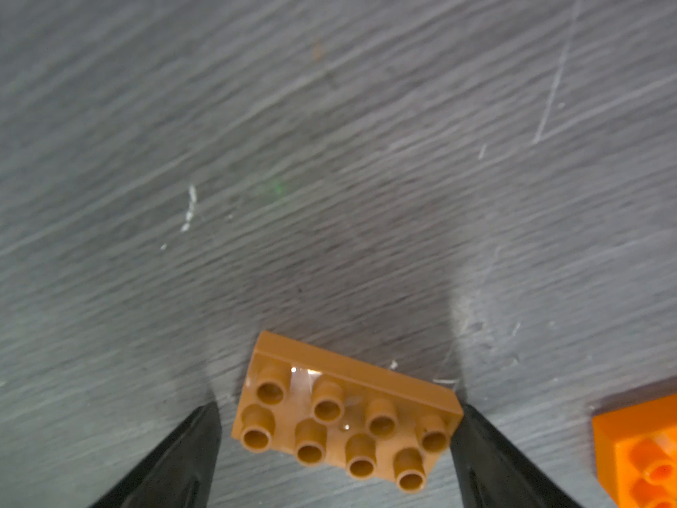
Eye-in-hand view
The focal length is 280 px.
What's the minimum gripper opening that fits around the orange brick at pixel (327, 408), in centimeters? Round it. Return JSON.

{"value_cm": 3}

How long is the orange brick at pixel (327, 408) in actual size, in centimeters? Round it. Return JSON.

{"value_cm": 6}

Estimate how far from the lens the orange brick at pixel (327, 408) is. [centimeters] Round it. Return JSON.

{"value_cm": 8}

